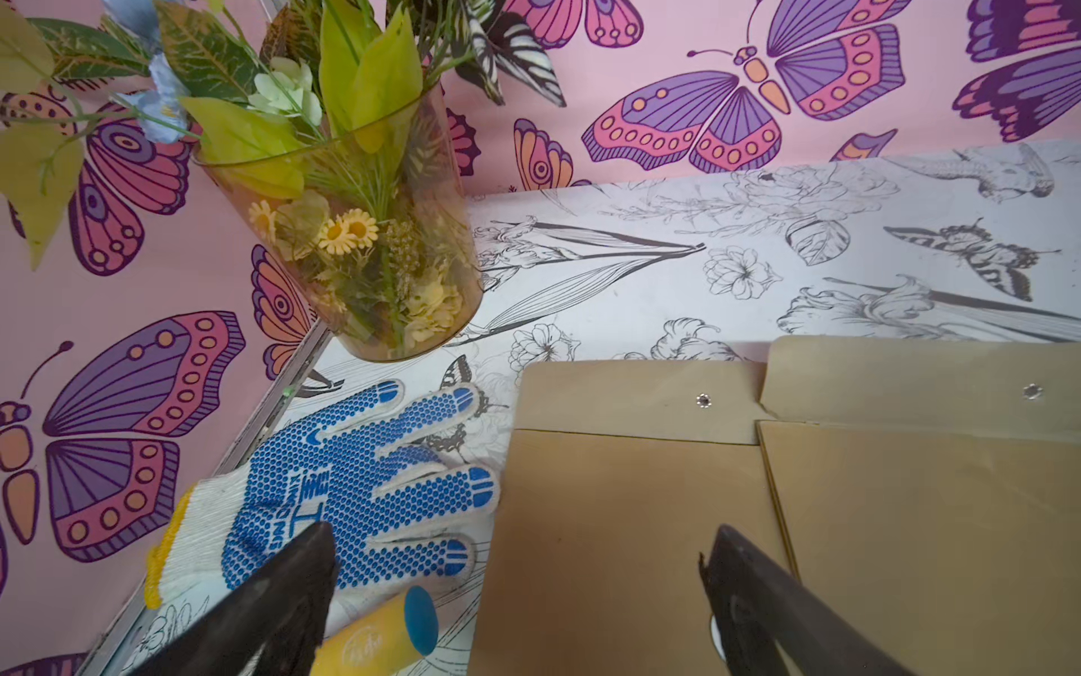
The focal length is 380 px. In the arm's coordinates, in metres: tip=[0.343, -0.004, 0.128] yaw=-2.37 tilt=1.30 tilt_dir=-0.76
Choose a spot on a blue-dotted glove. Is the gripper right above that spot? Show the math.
Blue-dotted glove: at (362, 485)
Going straight down, the gripper lands at: (563, 645)
Gap right in the image ≈ -0.120 m
Gap up in the image ≈ 0.080 m
Image right, in the arm's axes = (cos(yaw), sin(yaw)) = (cos(-2.37), sin(-2.37)) = (-0.717, -0.697)
Image up, in the arm's axes = (-sin(yaw), cos(yaw)) = (0.697, -0.717)
Move = gap right × image right + gap up × image up = -0.120 × (-0.717, -0.697) + 0.080 × (0.697, -0.717) = (0.142, 0.026) m
New position = tip + move = (0.343, -0.004) + (0.142, 0.026) = (0.485, 0.022) m
Distance to move = √(0.142² + 0.026²) = 0.144 m
Lined up (within 0.02 m)? 0.144 ≥ 0.02, so no
